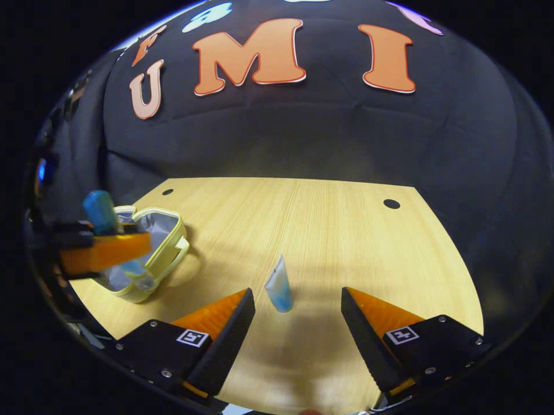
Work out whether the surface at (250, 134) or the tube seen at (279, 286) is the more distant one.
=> The surface at (250, 134), it's more distant.
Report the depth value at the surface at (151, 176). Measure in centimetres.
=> Around 77.5 centimetres.
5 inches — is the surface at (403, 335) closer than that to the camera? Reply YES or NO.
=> YES
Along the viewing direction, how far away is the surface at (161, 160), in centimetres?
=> Estimated at 69.4 centimetres.
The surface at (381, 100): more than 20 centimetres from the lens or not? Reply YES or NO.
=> YES
